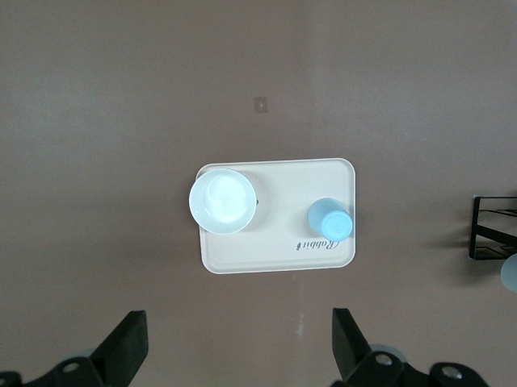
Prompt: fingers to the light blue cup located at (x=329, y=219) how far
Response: 38.4 centimetres.

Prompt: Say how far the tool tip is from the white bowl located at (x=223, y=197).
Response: 43.6 centimetres.

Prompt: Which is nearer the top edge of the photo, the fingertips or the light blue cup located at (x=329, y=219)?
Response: The light blue cup located at (x=329, y=219).

